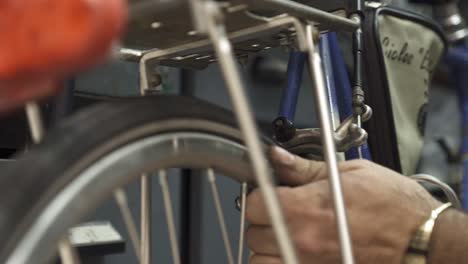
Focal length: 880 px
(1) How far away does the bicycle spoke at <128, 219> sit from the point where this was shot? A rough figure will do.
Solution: The bicycle spoke at <128, 219> sits about 62 cm away.
